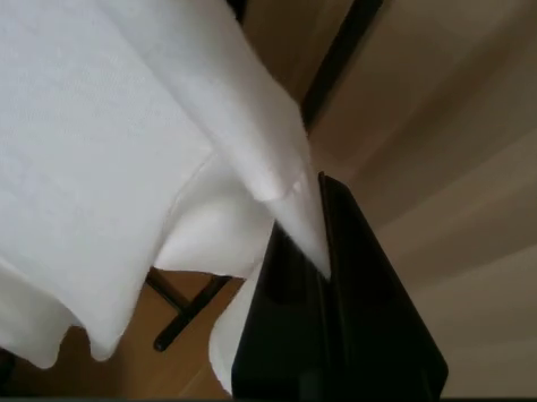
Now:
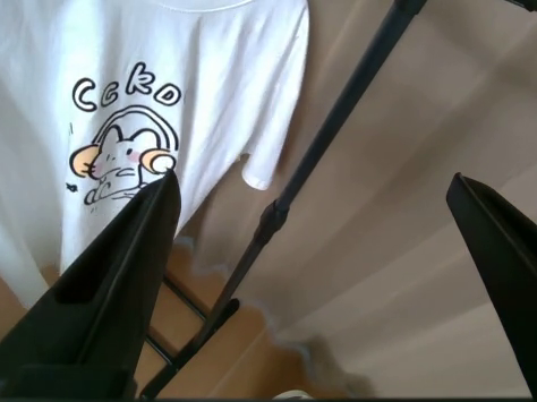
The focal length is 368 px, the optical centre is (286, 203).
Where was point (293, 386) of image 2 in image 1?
hidden
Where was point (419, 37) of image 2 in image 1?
out of view
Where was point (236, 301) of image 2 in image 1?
hidden
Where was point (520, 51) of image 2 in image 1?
out of view
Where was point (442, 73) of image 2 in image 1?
out of view
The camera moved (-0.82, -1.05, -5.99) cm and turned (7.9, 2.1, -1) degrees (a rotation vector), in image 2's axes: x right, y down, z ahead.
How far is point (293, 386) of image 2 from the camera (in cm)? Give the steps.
Match in image 1: hidden, so can't triangulate
Depth: about 116.2 cm
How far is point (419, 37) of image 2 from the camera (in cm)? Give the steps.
Match in image 1: out of view, so can't triangulate
Depth: about 42.2 cm
